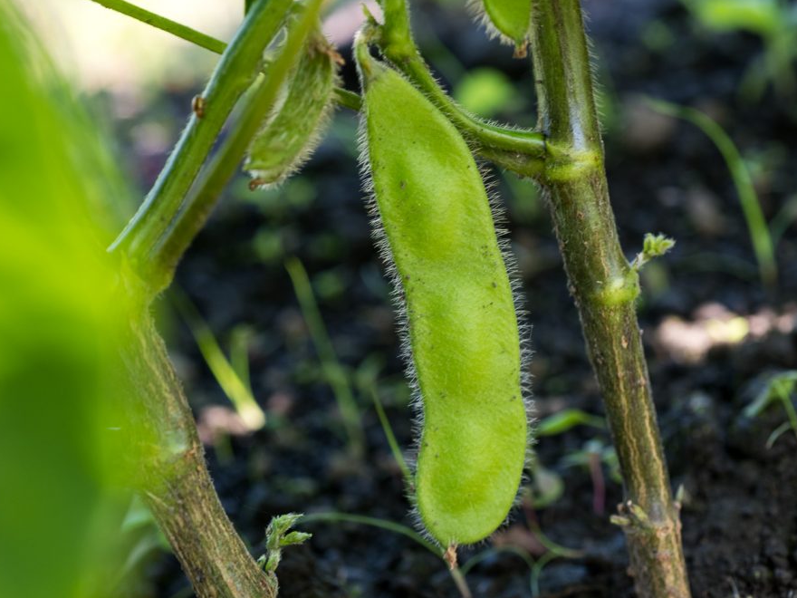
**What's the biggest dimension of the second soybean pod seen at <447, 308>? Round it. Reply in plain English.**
Looks like 6 cm.

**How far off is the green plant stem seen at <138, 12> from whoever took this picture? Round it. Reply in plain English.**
It's 17 cm away.

